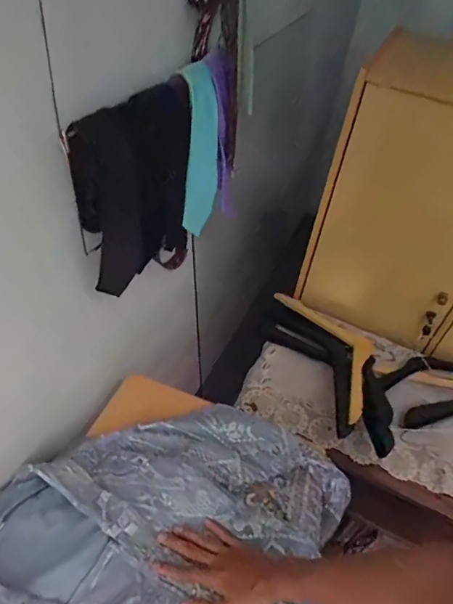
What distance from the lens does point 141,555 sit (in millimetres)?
595

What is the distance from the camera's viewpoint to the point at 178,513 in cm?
64.5

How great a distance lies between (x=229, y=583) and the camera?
56.2 cm

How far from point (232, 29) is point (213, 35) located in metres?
0.034

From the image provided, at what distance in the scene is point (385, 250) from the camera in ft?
4.343

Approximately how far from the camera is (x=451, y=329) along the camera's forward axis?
1078mm

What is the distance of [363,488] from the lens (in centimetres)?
87.3

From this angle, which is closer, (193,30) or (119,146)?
(119,146)

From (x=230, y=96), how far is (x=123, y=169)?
272 millimetres

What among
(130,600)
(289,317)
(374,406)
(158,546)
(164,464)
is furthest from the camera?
(289,317)

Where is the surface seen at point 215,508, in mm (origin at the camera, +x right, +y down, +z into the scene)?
(-15, 304, 644)

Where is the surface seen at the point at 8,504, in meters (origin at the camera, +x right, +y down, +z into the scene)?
(-0.303, 0.282, 0.609)

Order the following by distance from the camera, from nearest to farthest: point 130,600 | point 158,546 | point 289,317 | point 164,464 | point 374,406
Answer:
point 130,600 < point 158,546 < point 164,464 < point 374,406 < point 289,317

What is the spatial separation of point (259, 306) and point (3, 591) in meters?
0.725

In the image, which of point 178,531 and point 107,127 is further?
point 178,531

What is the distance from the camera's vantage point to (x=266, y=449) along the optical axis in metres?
0.735

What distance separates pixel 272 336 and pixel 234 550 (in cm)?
54.0

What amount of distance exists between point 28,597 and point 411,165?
101.6 centimetres

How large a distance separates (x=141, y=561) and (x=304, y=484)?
0.272 meters

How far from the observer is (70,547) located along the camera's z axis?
575mm

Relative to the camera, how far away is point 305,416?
35.55 inches

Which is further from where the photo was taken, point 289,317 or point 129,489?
point 289,317

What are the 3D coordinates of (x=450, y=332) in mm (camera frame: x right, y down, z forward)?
(555, 76, 1085)
